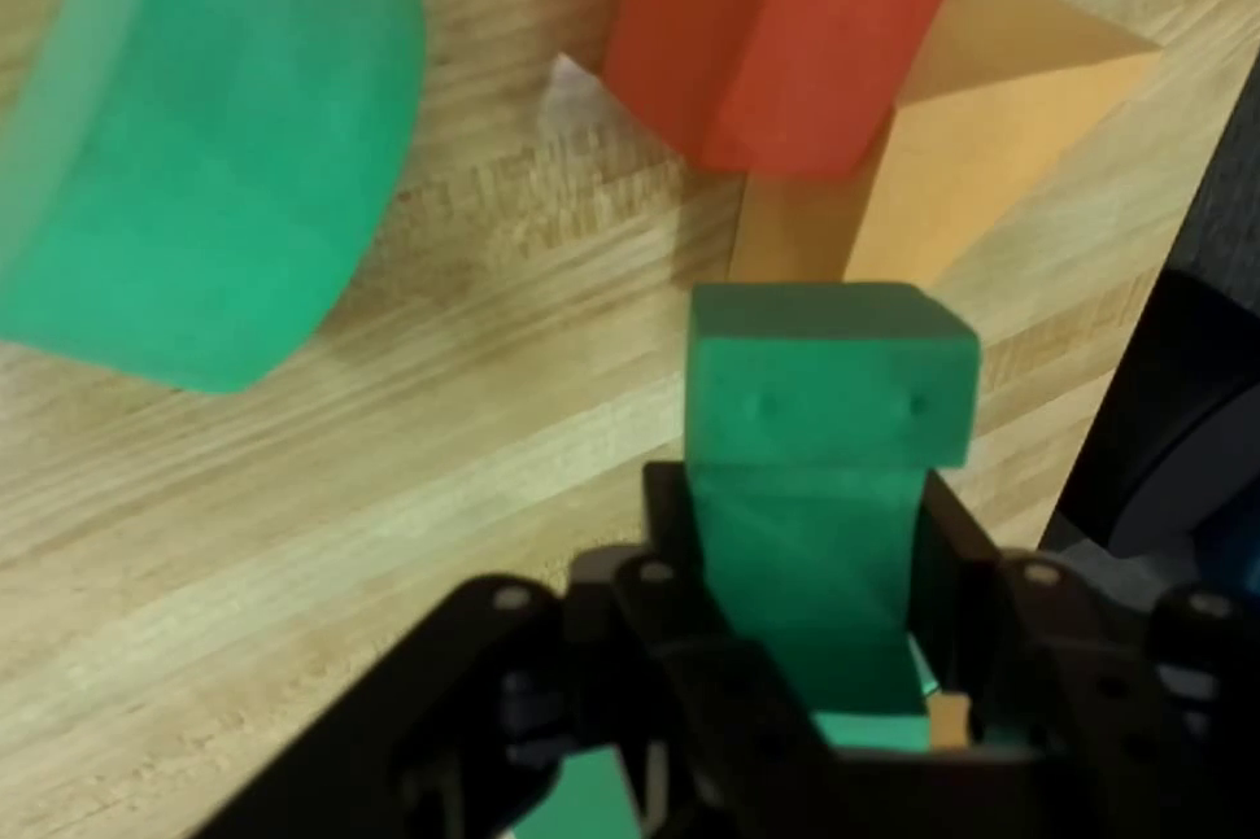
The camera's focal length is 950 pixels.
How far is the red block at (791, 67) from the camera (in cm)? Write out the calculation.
Real span ~ 5.4 cm
Edge pixels: (598, 67), (910, 67)
Apparent span = 910 - 598 = 312 px
Distance from the camera = focal length * real span / apparent span = 950 * 5.4 / 312 = 16.4 cm
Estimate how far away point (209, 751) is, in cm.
25.2
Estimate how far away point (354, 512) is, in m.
0.221
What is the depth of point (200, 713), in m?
0.240
